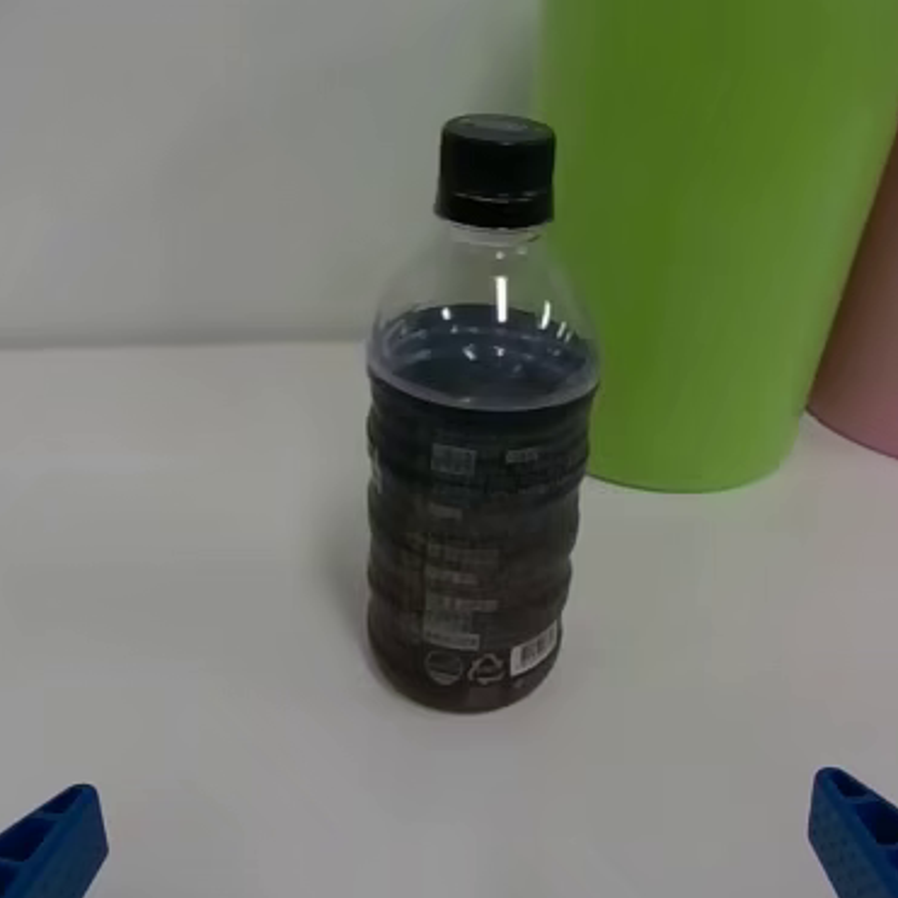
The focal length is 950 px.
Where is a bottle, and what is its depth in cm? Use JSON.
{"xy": [480, 463], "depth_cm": 26.3}
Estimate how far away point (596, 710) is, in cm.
32.7
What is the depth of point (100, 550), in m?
0.39
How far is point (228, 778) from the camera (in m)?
0.29
